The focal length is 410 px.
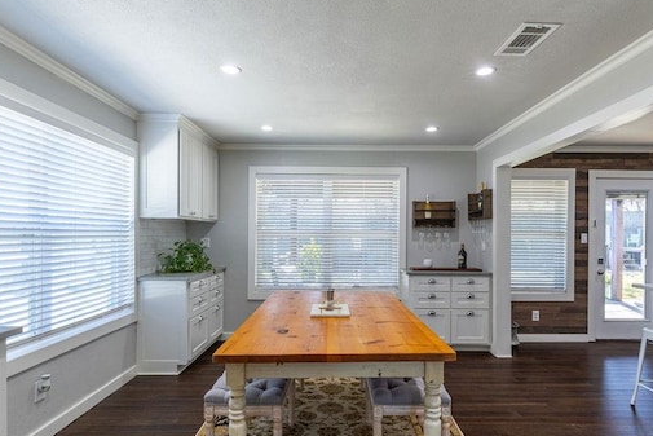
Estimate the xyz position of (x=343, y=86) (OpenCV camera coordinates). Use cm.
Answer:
(13, -99, 313)

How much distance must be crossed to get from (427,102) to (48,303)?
10.5 ft

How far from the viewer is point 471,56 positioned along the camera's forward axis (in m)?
2.58

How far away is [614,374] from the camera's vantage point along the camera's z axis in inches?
148

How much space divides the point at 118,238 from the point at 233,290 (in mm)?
1775

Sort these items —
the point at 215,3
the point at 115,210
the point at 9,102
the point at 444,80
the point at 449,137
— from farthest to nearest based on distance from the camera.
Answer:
1. the point at 449,137
2. the point at 115,210
3. the point at 444,80
4. the point at 9,102
5. the point at 215,3

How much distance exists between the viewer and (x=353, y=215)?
519cm

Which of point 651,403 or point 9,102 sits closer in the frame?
point 9,102

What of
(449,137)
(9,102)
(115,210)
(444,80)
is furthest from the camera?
(449,137)

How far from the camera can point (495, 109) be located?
145 inches

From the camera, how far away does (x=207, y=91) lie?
3.31 meters

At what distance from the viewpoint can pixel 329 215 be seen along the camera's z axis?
5179mm

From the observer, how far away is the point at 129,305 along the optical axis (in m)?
3.78

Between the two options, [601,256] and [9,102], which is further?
[601,256]

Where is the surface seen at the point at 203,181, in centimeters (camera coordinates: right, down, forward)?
(-137, -40, 464)

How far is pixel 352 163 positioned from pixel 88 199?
9.77 feet

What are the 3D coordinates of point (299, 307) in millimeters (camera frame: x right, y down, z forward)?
(-191, 641, 2894)

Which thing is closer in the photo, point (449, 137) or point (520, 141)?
point (520, 141)

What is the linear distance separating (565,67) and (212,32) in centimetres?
226

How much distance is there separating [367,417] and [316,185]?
3.05 meters

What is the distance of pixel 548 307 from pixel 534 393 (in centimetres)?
197

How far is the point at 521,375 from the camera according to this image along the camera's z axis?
375cm

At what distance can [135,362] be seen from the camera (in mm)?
3800
